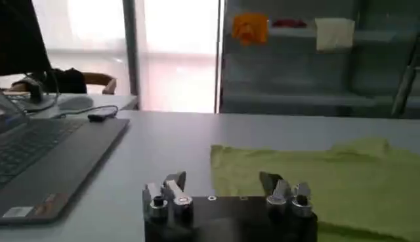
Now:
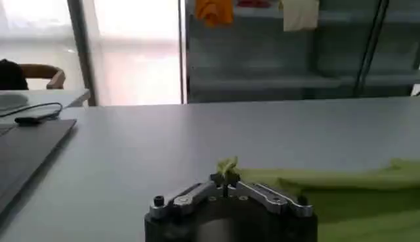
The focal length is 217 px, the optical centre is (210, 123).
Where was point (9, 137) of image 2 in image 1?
[84, 128]
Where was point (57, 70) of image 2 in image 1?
[111, 78]
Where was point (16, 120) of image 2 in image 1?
[88, 116]
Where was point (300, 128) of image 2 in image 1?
[317, 141]
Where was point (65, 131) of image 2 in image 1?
[121, 127]
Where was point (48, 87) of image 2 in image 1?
[103, 93]
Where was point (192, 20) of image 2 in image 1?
[229, 38]
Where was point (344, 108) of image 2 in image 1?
[366, 127]
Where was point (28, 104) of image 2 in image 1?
[93, 106]
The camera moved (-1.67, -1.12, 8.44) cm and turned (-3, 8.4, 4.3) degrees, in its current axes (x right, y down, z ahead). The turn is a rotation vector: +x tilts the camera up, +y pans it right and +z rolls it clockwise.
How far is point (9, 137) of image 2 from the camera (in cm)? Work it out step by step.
Same point in image 1: (84, 128)
Lens distortion: small
Without the rotation = (84, 128) rotated by (3, -8.4, -4.3) degrees = (38, 128)
Shift in x = 38 − 9 = 29 px
Pixels from centre = 38 − 210 = -172 px
Depth = (focal length × move right − pixels from centre × move ahead) / shift = (217 × (-1.67) − (-172) × 8.44) / 29 = (-362.39 − (-1451.68)) / 29 = 1089.29 / 29 = 37.6 cm
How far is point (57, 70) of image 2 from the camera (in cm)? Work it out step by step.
Same point in image 1: (111, 78)
Lens distortion: small
Without the rotation = (111, 78) rotated by (3, -8.4, -4.3) degrees = (64, 71)
Shift in x = 64 − 57 = 7 px, too small to triangulate
Depth by eye ≈ 136.4 cm
